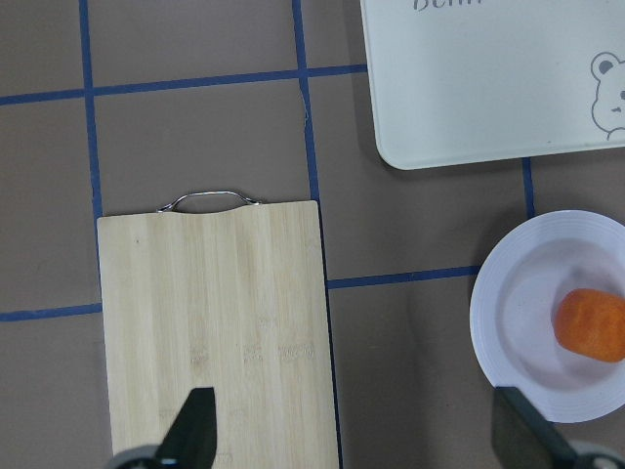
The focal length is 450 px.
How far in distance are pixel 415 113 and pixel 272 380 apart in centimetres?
33.6

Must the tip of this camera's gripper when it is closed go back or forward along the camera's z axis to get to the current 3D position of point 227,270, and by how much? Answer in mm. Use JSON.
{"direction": "forward", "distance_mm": 334}

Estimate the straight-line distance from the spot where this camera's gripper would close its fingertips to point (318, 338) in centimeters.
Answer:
34.0

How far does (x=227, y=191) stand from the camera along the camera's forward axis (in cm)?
50.6

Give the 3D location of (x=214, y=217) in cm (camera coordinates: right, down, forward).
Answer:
(-11.0, -2.1, 49.6)

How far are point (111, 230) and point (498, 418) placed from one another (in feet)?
1.494

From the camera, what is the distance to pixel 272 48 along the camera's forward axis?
1.685 ft

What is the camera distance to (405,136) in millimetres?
510

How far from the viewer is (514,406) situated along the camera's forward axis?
13.0 cm

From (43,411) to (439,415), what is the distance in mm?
440

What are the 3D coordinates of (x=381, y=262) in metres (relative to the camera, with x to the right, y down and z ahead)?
(0.074, 0.029, 0.509)

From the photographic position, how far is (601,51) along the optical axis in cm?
51.6

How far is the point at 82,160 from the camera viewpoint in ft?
1.662

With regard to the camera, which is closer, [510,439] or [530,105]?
[510,439]

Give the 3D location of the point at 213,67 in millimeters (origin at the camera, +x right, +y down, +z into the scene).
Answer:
(-115, -190, 512)

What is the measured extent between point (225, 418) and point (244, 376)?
50 mm

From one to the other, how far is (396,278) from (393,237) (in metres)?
0.046

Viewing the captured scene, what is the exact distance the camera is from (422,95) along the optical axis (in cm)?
51.1

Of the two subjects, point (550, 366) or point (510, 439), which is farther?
point (550, 366)

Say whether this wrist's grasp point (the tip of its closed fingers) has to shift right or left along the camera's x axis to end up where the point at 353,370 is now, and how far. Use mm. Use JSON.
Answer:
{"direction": "right", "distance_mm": 30}

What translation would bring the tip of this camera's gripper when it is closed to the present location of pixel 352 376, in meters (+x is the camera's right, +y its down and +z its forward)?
(0.029, 0.099, 0.345)

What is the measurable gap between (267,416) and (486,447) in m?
0.248

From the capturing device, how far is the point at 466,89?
513 mm

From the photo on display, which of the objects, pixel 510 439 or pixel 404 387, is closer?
pixel 510 439

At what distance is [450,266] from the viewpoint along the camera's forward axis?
0.510 metres
